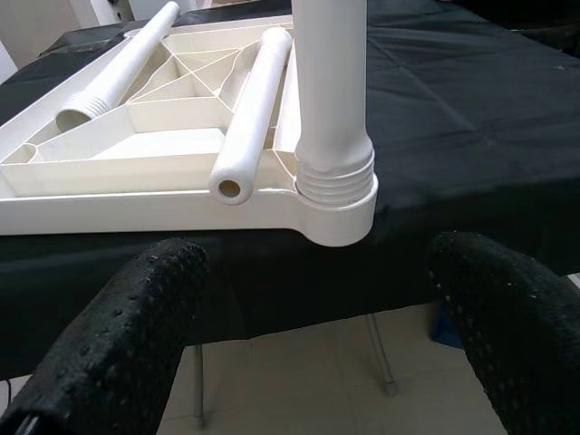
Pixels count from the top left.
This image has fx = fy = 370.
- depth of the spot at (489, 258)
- 0.078 m.
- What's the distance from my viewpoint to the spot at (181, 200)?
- 0.259 m.
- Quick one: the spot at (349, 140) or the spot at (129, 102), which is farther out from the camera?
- The spot at (129, 102).
